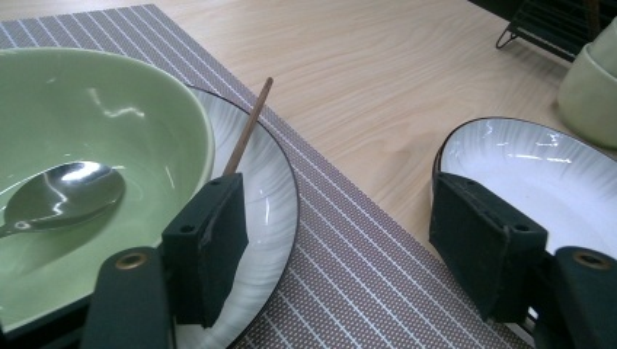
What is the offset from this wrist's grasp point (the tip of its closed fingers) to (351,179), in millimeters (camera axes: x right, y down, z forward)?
(20, -2, 112)

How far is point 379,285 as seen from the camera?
0.18 m

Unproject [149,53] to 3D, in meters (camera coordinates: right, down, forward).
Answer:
(-0.138, -0.105, 0.272)

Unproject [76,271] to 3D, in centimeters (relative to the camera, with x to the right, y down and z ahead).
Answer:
(-10.4, 4.4, 14.1)

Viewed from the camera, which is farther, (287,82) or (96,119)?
(287,82)

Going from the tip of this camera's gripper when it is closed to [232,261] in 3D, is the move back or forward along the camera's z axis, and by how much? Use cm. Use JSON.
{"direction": "back", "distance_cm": 2.8}

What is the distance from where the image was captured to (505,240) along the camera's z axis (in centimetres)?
6.6

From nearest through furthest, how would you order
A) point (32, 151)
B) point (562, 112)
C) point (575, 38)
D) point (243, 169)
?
point (32, 151) < point (243, 169) < point (562, 112) < point (575, 38)

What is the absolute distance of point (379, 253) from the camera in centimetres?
19.0

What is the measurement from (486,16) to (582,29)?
0.14m

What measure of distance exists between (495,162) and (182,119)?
0.23 meters

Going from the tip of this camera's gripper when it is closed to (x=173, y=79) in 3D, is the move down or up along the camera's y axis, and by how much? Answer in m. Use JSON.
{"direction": "up", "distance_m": 0.049}

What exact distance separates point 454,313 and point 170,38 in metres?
0.32

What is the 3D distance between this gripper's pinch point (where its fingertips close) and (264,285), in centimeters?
5.9

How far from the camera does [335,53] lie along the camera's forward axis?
1.103 feet

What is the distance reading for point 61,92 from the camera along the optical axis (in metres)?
0.14

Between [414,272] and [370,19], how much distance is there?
1.142 feet

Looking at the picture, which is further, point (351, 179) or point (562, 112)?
point (562, 112)

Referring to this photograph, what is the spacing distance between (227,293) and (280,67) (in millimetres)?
253

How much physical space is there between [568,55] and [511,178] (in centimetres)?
26.4

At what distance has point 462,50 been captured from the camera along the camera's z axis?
16.11 inches

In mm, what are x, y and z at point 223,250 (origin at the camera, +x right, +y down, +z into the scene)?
(-21, 19, 78)

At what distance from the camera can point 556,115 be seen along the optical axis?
13.66 inches

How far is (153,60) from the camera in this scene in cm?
26.7

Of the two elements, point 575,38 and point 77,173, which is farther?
point 575,38

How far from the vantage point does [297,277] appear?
0.17 metres

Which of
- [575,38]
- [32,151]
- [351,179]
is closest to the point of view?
[32,151]
